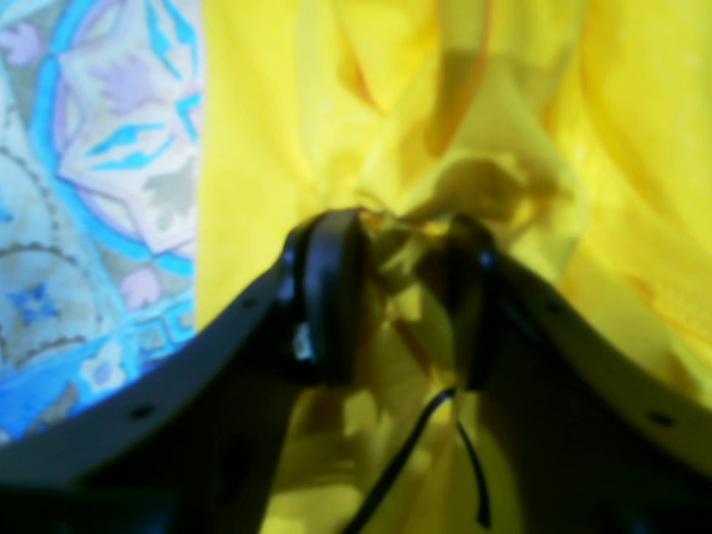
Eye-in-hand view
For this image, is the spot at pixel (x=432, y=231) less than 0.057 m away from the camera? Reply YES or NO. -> NO
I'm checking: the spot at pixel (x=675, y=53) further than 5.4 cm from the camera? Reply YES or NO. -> YES
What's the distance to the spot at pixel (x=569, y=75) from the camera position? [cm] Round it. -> About 10 cm.
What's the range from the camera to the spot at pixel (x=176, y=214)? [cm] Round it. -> Roughly 12 cm.
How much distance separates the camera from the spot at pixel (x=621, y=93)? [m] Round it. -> 0.10 m.
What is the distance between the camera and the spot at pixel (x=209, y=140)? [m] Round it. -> I'd say 0.12 m.
